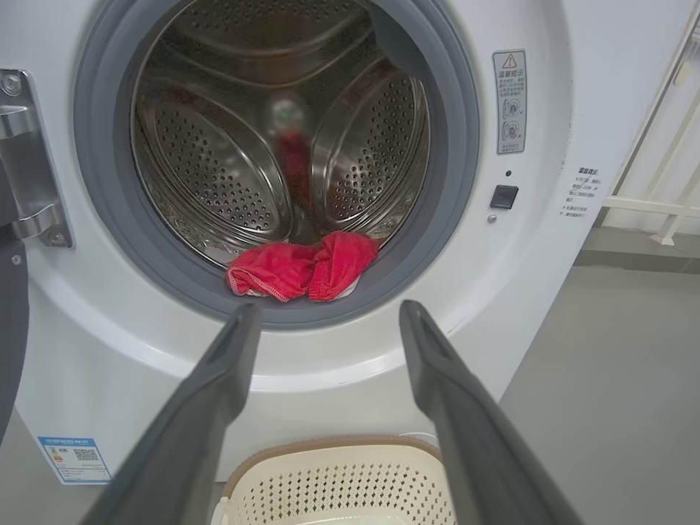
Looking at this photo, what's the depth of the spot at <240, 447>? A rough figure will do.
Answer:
18 inches
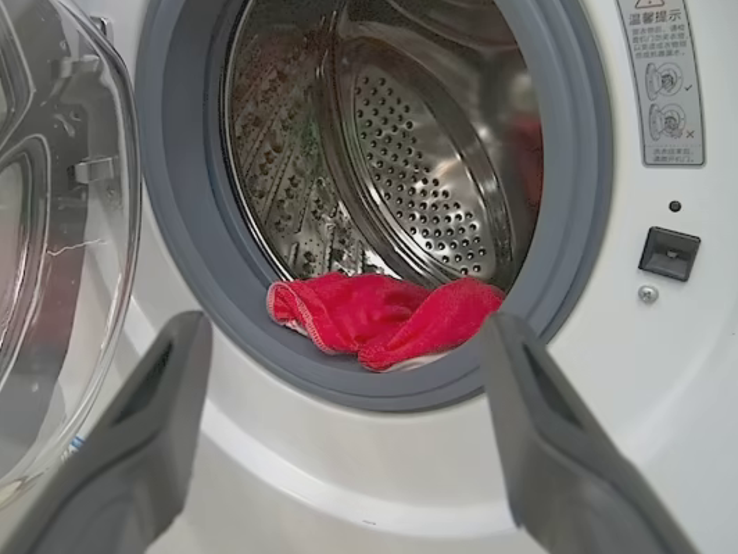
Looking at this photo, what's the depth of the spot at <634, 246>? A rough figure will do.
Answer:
13 inches
